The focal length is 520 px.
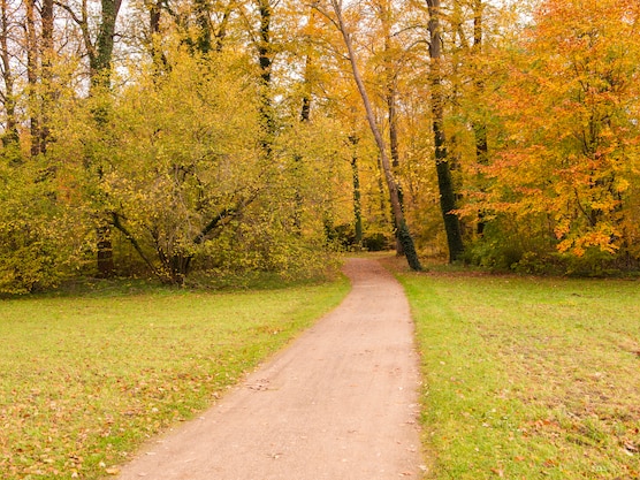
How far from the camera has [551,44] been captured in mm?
15460

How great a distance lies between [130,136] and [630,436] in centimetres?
1655

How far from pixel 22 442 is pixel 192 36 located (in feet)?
62.8

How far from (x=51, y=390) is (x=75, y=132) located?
41.1 feet

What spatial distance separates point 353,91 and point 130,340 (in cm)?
1796

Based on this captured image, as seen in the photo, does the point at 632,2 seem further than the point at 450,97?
No

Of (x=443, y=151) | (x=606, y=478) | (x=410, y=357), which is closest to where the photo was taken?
(x=606, y=478)

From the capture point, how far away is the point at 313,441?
16.0 feet

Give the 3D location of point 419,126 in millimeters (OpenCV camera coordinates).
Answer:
(5530, -6329, 28866)

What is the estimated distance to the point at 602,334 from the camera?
29.5 feet

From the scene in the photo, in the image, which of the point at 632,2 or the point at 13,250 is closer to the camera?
the point at 632,2

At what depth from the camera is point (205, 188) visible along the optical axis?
1740cm

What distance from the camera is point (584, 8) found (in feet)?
49.4

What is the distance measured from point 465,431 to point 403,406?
97cm

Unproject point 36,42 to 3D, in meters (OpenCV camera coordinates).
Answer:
(-10.59, -7.39, 19.30)

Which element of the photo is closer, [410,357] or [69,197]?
[410,357]

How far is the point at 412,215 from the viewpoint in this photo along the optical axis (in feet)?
89.0

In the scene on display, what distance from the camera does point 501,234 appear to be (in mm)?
19514

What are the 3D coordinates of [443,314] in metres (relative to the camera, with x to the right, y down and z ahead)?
(2.65, 1.60, 11.14)

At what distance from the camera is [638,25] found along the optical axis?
14.6 meters

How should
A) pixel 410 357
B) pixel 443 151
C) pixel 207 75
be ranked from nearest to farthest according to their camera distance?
pixel 410 357, pixel 207 75, pixel 443 151

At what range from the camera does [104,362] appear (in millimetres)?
8181

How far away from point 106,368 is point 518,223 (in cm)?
1558
